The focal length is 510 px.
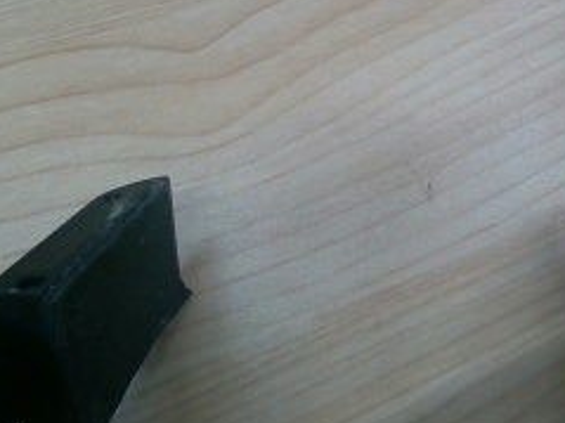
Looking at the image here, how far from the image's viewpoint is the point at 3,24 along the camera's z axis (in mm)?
142

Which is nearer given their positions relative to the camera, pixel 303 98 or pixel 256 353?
pixel 256 353

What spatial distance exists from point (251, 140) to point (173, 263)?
0.041 metres

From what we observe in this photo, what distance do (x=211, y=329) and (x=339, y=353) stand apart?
2.5 centimetres

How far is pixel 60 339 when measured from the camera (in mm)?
64

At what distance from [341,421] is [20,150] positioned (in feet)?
0.307

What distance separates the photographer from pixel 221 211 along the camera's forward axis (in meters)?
0.113

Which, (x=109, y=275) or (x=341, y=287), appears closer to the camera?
(x=109, y=275)

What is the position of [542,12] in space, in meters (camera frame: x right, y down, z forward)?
(0.068, -0.052, 0.126)

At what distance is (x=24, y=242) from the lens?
0.378 feet

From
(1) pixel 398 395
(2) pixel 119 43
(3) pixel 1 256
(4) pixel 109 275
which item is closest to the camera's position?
(4) pixel 109 275

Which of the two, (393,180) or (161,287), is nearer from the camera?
(161,287)

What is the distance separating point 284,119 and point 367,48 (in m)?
0.029

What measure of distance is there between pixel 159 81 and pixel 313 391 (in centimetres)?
8.1

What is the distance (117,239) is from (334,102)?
0.066 m

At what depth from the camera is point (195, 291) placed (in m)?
0.106

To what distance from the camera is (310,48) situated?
0.128 meters

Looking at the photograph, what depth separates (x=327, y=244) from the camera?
0.107 m

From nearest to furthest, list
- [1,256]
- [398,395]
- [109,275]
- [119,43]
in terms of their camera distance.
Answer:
[109,275], [398,395], [1,256], [119,43]

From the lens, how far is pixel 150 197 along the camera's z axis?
8.3 cm

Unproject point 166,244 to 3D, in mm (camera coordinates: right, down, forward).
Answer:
(-19, 5, 87)

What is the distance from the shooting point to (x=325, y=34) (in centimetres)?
13.0

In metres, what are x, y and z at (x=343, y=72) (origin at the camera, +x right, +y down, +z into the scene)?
(0.015, -0.034, 0.124)
